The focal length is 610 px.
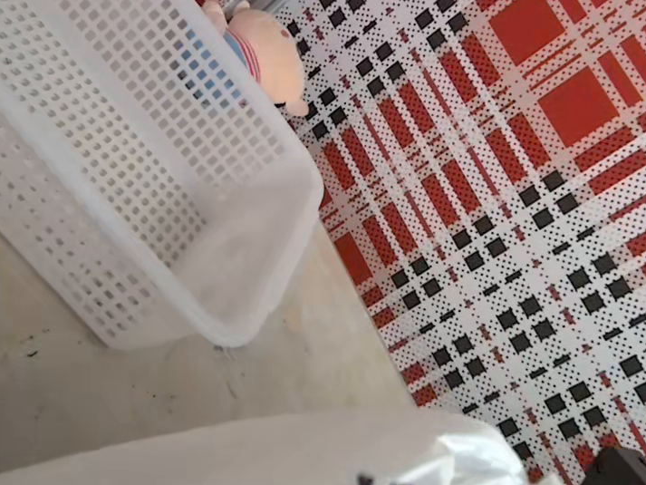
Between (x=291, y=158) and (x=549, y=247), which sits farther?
(x=549, y=247)

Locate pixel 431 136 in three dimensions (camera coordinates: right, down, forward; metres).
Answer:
(0.147, -0.134, 0.791)

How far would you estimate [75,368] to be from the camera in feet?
1.36

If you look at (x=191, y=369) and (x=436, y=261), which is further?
(x=436, y=261)

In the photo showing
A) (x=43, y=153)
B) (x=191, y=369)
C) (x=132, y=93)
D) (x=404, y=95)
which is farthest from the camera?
(x=404, y=95)

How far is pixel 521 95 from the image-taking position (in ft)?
2.40

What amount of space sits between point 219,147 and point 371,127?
0.999 feet

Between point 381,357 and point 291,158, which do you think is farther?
point 381,357

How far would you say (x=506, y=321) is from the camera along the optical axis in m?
0.77

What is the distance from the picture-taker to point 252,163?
0.58 meters

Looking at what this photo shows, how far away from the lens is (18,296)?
0.41 metres

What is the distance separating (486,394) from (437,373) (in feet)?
0.23

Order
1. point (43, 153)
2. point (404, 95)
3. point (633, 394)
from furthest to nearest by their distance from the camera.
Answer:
point (404, 95), point (633, 394), point (43, 153)

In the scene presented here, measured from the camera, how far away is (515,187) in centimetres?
74.8

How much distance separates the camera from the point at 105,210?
346 millimetres

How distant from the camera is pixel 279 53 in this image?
2.354ft

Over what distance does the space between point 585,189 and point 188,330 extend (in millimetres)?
524

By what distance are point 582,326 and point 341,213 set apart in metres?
0.34

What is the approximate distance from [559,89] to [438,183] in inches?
7.37

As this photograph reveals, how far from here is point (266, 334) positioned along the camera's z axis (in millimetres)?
589

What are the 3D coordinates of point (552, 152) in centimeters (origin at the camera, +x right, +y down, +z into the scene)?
(28.4, -10.5, 72.3)

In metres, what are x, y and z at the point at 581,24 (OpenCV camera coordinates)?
(0.312, -0.247, 0.691)

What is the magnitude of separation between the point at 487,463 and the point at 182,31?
503mm
